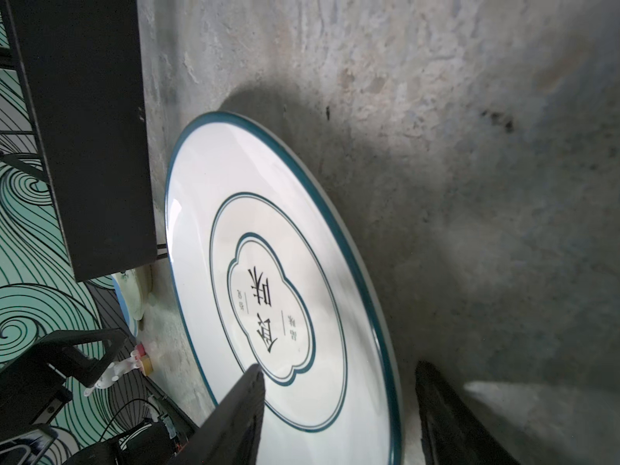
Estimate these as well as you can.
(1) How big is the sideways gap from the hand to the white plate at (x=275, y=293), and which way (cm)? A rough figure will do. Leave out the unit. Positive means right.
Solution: -3
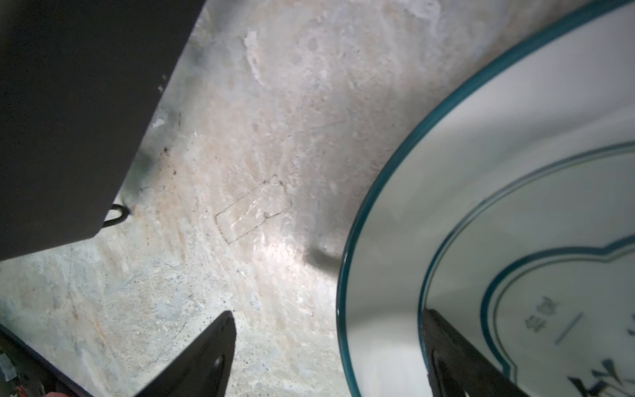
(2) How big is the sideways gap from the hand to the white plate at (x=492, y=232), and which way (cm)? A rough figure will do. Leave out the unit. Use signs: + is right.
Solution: +6
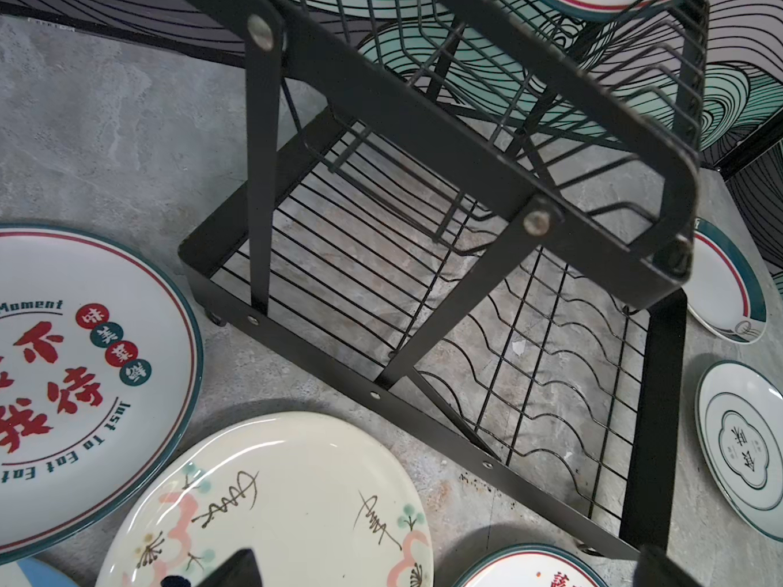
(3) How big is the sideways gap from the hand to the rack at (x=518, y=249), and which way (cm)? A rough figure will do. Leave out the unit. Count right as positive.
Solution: +3
